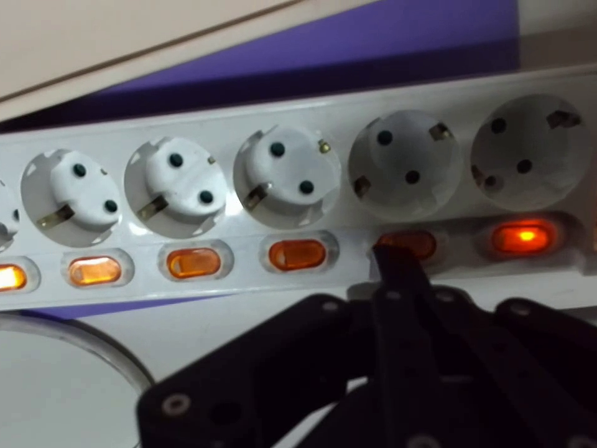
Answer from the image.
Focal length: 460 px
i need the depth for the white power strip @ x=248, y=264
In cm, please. Approximately 17.6 centimetres.
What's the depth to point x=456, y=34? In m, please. Roughly 0.174 metres.
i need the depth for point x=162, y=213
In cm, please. 18.3 centimetres from the camera.
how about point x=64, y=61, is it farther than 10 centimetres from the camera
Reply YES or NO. YES
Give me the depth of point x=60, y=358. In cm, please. 24.0 centimetres.
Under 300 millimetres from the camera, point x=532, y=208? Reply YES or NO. YES
